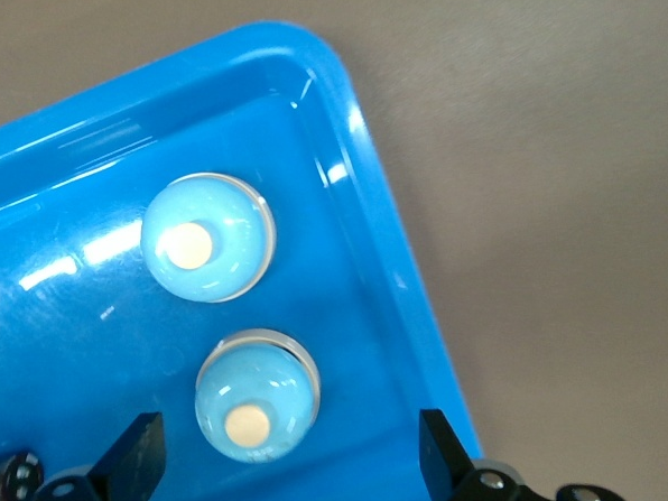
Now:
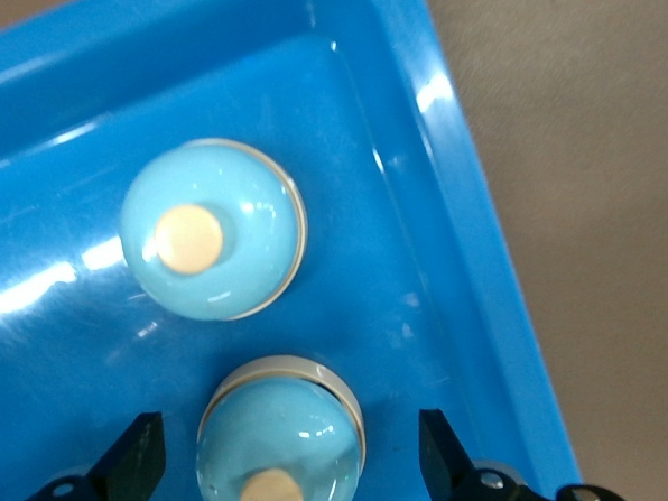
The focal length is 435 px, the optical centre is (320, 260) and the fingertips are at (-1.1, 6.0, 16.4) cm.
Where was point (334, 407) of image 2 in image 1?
[295, 366]
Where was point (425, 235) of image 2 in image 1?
[359, 239]
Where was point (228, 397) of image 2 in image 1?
[218, 358]
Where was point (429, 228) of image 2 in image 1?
[360, 234]
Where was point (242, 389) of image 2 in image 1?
[229, 352]
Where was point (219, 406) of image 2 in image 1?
[212, 364]
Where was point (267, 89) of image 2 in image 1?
[242, 134]
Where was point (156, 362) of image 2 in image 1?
[163, 333]
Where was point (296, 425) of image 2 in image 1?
[268, 377]
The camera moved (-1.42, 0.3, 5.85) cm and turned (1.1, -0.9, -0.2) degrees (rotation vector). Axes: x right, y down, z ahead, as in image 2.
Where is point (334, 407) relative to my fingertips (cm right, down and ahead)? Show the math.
Same point in image 1: (295, 366)
Lens distortion: small
Corrected for the turn = (295, 366) rotated by (-1.1, 0.9, 0.2) degrees = (301, 375)
Disparity in x = 301 − 334 = -33 px
Pixels from centre = 301 − 320 = -19 px
Depth = (focal length × move right − pixels from centre × move ahead) ÷ disparity = (435 × (-1.42) − (-19) × 5.85) ÷ (-33) = (-617.7 − (-111.15)) ÷ (-33) = -506.55 ÷ (-33) = 15.3 cm
Right of the camera = (x − centre x) × depth ÷ focal length = (334 − 320) × 15.3 ÷ 435 = 0.5 cm
Down from the camera = (y − centre y) × depth ÷ focal length = (407 − 260) × 15.3 ÷ 435 = 5.2 cm
From the fingertips = (right, down, depth) − fingertips = (0.5, 5.2, 15.3) − (-1.1, 6.0, 16.4) = (1.6, -0.8, -1.1) cm
Would the fingertips close on that exact spot? yes
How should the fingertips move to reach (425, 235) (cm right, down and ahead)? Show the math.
Same point in image 1: (359, 239)
Lens distortion: small
Corrected for the turn = (359, 239) rotated by (-1.1, 0.9, 0.2) degrees = (366, 247)
Disparity in x = 366 − 425 = -59 px
Pixels from centre = 366 − 320 = 46 px
Depth = (focal length × move right − pixels from centre × move ahead) ÷ disparity = (435 × (-1.42) − 46 × 5.85) ÷ (-59) = (-617.7 − 269.1) ÷ (-59) = -886.8 ÷ (-59) = 15.0 cm
Right of the camera = (x − centre x) × depth ÷ focal length = (425 − 320) × 15.0 ÷ 435 = 3.6 cm
Down from the camera = (y − centre y) × depth ÷ focal length = (235 − 260) × 15.0 ÷ 435 = -0.9 cm
From the fingertips = (right, down, depth) − fingertips = (3.6, -0.9, 15.0) − (-1.1, 6.0, 16.4) = (4.7, -6.9, -1.4) cm
Would the fingertips close on that exact spot? no
